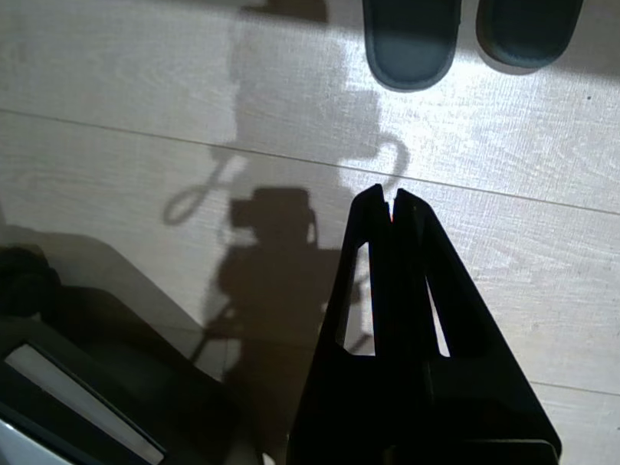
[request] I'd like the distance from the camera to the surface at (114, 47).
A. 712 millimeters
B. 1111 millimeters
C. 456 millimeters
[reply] C
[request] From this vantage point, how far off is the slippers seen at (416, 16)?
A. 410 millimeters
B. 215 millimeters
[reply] A
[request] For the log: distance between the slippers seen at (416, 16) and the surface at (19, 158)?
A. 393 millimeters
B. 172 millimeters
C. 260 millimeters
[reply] A
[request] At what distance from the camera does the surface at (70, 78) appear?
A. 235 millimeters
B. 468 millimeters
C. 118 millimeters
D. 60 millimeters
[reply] B
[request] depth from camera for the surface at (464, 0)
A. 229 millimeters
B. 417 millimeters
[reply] B
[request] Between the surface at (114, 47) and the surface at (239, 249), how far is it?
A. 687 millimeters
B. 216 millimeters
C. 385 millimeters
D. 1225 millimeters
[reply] B
